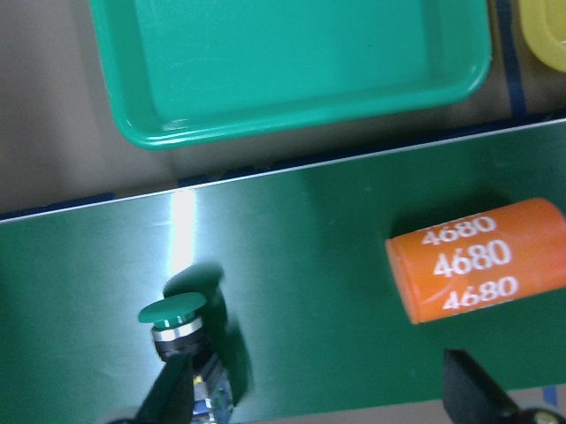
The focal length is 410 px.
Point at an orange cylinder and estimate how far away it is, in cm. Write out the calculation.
Location: (500, 255)
Endpoints: (470, 215), (494, 304)
Span in the image = sqrt((494 - 470)^2 + (304 - 215)^2) = 92 px
Real span ≈ 4.2 cm
Distance from the camera = focal length * real span / span in the image = 410 * 4.2 / 92 = 18.7 cm
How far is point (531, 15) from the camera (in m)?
0.24
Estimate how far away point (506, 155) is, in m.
0.22
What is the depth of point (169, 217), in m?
0.24
